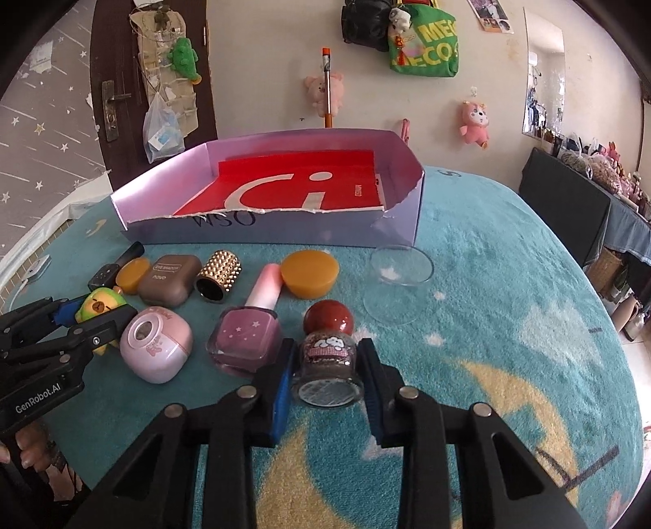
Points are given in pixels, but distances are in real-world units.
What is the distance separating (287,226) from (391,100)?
46.81 inches

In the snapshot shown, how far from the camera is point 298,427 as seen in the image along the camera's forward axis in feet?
0.329

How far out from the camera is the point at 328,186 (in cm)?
30.0

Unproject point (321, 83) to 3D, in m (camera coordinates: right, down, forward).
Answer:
(-0.023, -0.925, 0.890)

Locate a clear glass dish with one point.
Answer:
(401, 268)

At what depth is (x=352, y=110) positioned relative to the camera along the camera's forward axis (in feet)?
3.358

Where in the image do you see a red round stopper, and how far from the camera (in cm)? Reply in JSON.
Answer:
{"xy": [328, 317], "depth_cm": 11.8}

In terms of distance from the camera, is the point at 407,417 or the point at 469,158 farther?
the point at 469,158

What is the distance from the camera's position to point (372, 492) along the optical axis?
0.075 meters

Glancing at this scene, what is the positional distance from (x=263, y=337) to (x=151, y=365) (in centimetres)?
6.6

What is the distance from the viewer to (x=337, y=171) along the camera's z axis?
1.105 ft

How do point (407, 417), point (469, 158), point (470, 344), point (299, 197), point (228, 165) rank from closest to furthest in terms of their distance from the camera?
point (407, 417)
point (470, 344)
point (299, 197)
point (228, 165)
point (469, 158)

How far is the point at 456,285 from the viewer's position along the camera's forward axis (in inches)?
6.42

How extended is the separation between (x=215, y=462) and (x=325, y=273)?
12.5 cm

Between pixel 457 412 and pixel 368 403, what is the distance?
34 millimetres

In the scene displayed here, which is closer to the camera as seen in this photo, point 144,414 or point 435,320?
point 144,414

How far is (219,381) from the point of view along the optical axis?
0.384 ft

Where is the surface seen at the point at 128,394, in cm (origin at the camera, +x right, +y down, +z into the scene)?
(-12.0, 6.8, 10.5)

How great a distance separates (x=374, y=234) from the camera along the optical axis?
18.6 cm
